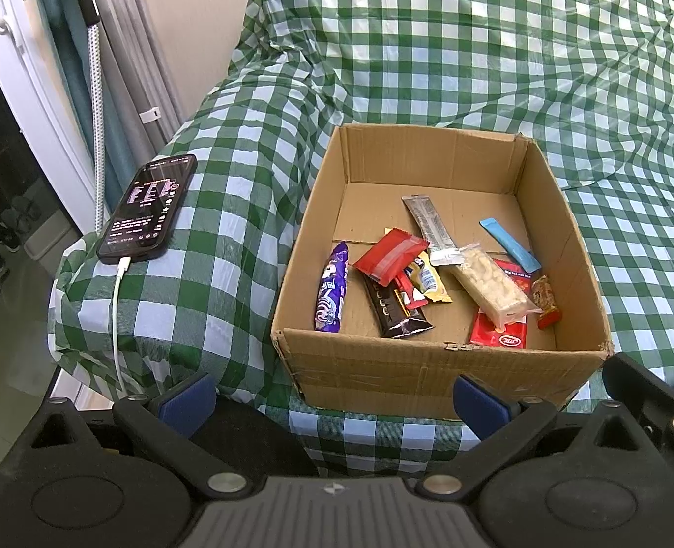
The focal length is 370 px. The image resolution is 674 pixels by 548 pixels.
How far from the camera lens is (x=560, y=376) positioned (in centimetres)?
24.3

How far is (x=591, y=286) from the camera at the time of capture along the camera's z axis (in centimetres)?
26.3

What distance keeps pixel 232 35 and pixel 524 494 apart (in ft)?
3.37

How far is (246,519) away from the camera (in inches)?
1.89

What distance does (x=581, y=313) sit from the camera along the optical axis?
0.906 ft

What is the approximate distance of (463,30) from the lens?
0.56 metres

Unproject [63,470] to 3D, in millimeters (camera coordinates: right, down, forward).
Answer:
(-55, 38, 49)

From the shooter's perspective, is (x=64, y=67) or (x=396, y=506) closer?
(x=396, y=506)

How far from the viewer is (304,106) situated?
1.843ft

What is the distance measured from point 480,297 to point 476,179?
0.22 metres

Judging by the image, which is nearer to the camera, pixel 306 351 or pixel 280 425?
pixel 306 351

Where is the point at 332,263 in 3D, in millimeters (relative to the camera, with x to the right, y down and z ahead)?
(-5, -11, 397)

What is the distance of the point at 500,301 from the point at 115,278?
0.35m

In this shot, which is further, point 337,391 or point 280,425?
point 280,425

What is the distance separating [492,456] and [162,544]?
0.07 metres

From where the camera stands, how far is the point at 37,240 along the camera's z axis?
0.98 meters

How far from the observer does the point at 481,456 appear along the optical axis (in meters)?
0.07
